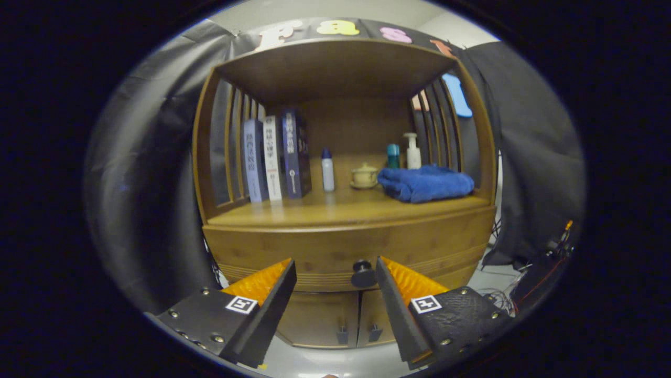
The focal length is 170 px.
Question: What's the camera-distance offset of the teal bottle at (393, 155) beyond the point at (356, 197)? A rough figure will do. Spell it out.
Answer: Ninety-five millimetres.

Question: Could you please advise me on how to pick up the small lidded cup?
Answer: Grip the cup gently by its body and keep it upright so the lid doesn't slide off.

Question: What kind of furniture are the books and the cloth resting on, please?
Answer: A wooden cabinet with a shelf

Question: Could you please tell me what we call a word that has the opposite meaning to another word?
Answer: An antonym

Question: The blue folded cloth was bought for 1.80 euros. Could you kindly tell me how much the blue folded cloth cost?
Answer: 1.80 euros

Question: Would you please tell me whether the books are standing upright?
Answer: Yes, they are upright.

